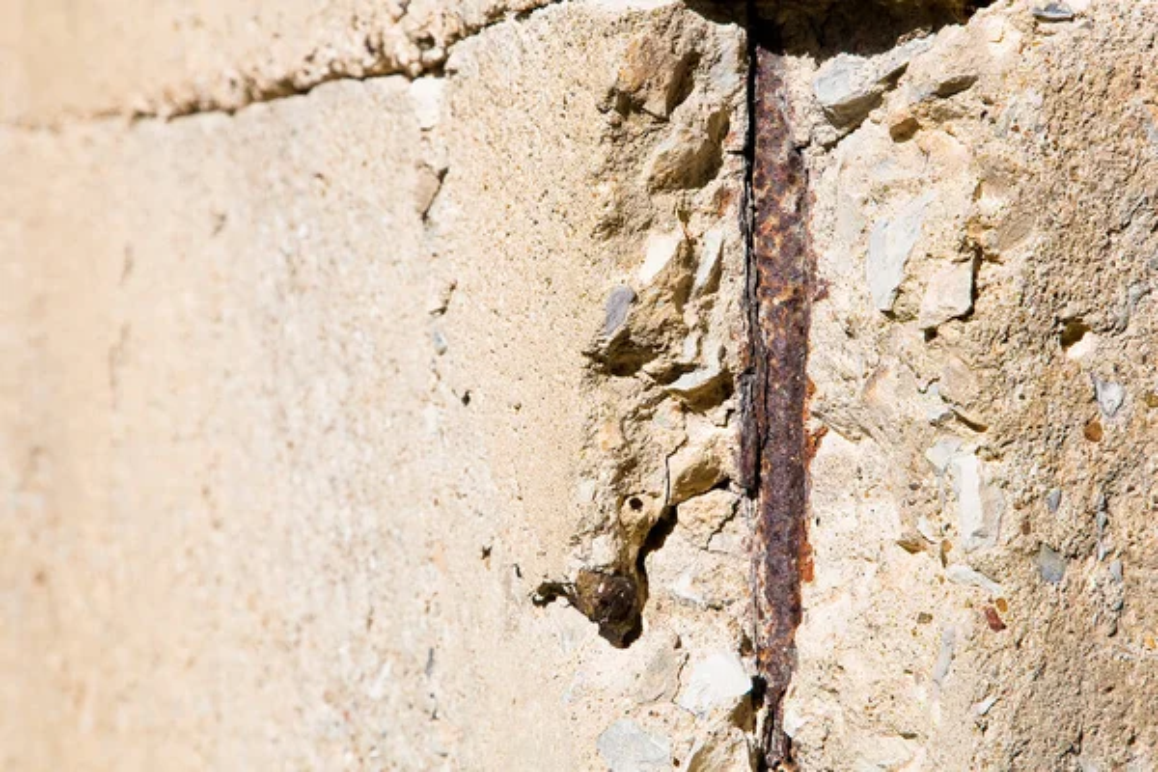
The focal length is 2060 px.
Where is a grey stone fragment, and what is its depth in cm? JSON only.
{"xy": [894, 251], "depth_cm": 47.2}
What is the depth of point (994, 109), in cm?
45.2
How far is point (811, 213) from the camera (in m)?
0.500
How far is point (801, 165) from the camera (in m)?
0.502
